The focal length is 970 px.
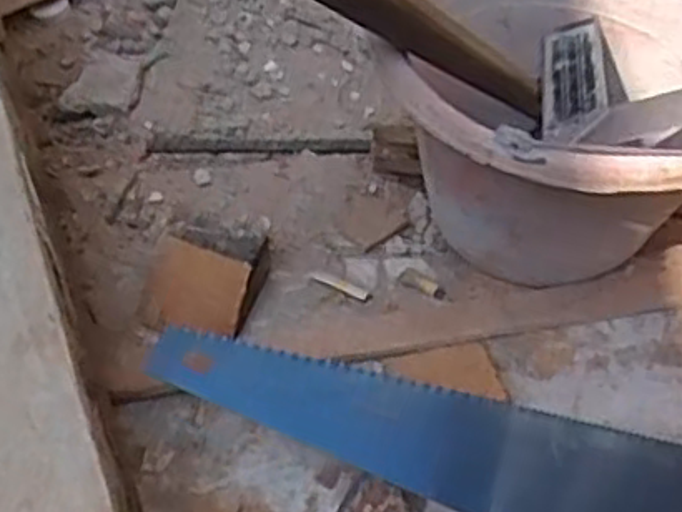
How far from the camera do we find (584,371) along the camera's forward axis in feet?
2.04

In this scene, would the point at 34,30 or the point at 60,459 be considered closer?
the point at 60,459

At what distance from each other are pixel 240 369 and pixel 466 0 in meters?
0.30

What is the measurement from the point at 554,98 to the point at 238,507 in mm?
325

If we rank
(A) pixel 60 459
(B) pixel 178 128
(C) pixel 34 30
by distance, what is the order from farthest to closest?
(C) pixel 34 30 > (B) pixel 178 128 > (A) pixel 60 459

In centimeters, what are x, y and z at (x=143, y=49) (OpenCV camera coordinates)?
(-17.8, -18.7, 88.6)

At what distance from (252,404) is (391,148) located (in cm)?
25.2

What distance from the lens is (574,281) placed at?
642 millimetres

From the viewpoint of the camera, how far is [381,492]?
55.9 cm

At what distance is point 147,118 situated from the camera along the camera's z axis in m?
0.83

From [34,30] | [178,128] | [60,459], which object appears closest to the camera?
[60,459]

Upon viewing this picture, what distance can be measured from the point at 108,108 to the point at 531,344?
0.43 m

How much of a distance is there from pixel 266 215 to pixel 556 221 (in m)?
0.22

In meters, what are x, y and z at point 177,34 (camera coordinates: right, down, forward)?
(-0.150, -0.203, 0.898)

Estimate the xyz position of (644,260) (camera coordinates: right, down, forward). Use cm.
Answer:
(20.9, 0.3, 66.4)

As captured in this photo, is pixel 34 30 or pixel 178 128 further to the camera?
pixel 34 30

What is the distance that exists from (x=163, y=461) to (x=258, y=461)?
58 mm

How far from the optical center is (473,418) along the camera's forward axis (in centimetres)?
55.4

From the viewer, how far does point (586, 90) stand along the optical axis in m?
0.62

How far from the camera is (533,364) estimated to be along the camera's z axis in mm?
627

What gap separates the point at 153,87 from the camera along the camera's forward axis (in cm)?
85.9

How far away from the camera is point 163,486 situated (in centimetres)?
58.9
